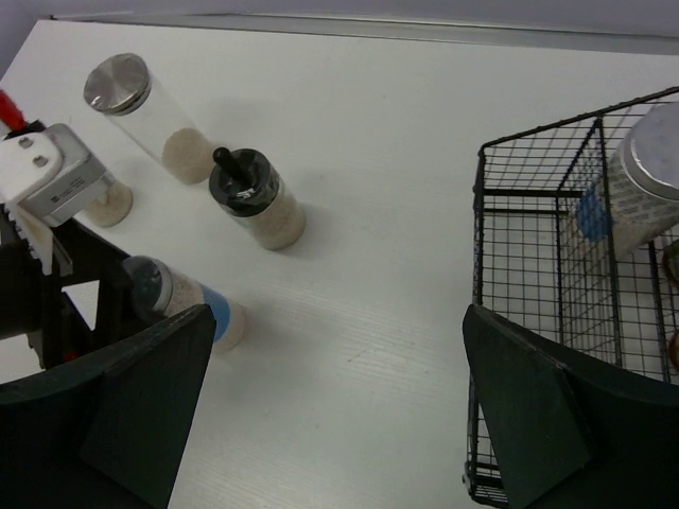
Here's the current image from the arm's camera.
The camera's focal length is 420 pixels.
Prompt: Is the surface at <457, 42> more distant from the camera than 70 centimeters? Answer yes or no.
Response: No

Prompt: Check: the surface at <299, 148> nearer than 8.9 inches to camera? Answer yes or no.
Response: No

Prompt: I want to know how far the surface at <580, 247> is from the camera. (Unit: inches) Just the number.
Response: 14

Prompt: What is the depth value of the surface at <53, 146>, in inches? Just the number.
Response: 8

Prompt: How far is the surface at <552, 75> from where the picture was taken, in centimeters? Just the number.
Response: 47

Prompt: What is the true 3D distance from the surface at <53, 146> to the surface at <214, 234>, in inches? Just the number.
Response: 11

